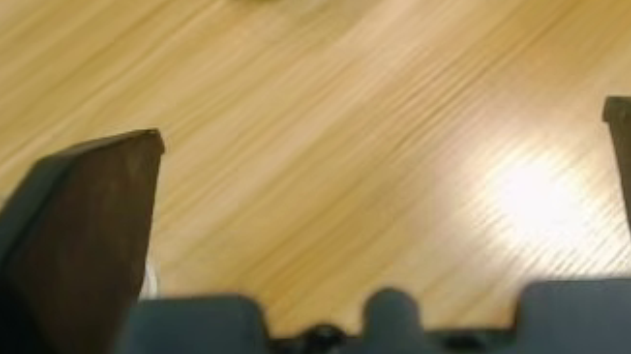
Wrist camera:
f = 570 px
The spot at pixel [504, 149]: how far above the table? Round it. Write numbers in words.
zero centimetres

